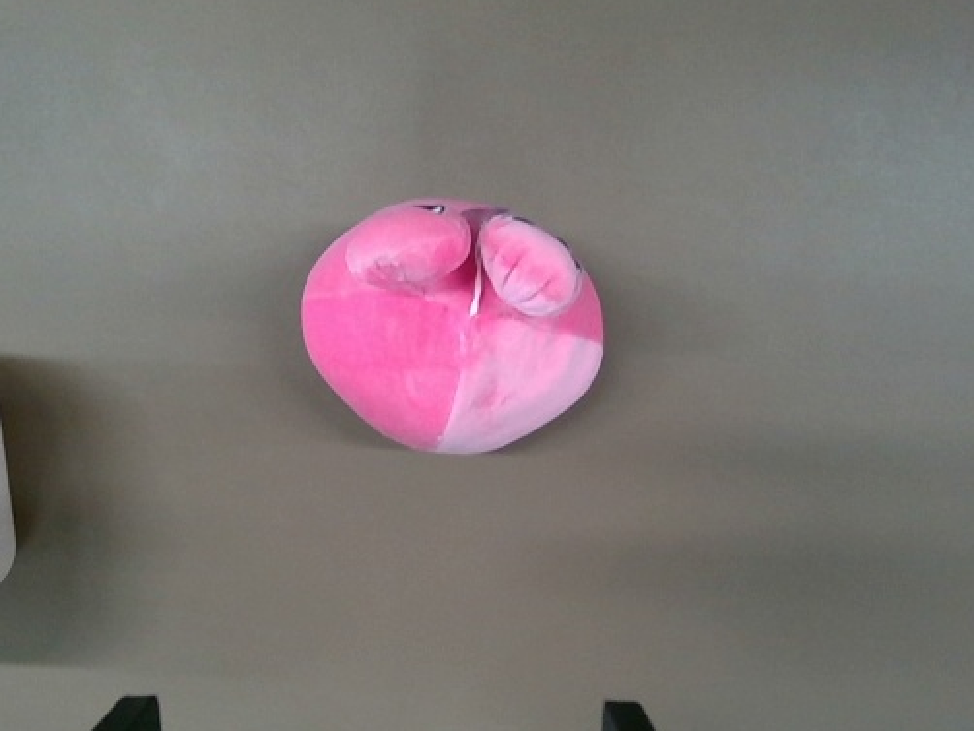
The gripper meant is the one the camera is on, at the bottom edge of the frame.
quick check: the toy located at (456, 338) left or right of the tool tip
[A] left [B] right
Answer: [B]
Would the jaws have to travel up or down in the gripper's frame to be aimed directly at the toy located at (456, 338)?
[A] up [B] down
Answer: [A]
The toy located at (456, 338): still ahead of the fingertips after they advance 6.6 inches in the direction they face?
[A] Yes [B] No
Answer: [A]
